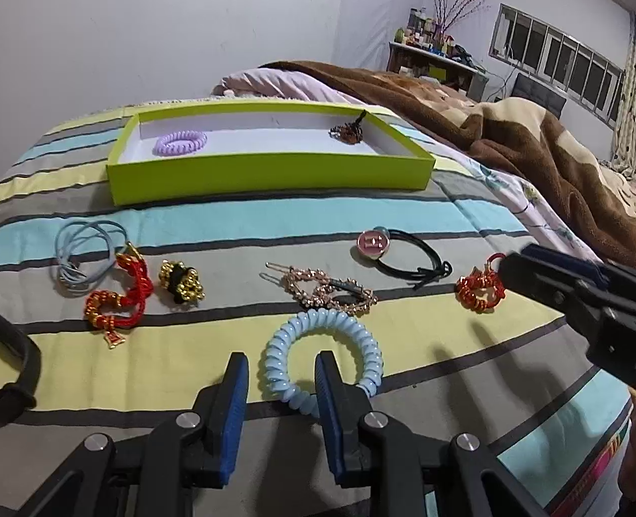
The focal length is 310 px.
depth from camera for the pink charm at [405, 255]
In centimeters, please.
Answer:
20.5 centimetres.
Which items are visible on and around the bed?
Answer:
Several hair ties and hair accessories, a shallow open box, a brown blanket, striped bedding and black gripper jaws are visible.
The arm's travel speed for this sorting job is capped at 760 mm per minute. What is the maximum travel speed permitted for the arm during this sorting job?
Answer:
760 mm per minute
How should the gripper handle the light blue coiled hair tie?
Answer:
Grip it gently without stretching it.
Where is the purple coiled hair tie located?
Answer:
Inside the shallow open box.
